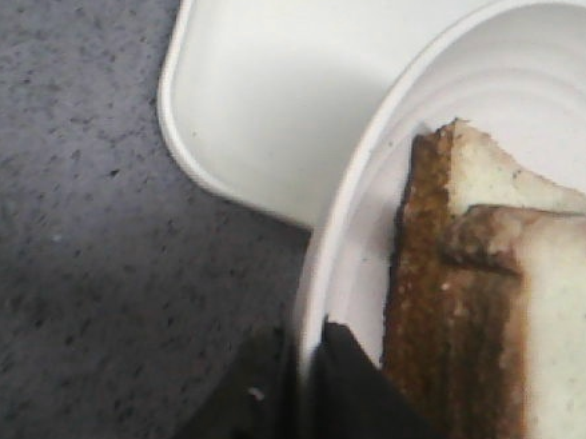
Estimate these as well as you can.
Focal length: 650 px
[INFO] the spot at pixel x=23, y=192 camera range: 0.207 m
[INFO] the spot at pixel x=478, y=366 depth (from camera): 0.143 m
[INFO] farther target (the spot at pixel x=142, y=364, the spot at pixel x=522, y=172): the spot at pixel x=142, y=364
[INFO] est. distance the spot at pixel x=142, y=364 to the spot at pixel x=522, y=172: 0.130 m
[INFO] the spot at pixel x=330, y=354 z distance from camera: 0.107 m
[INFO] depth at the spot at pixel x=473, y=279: 0.149 m
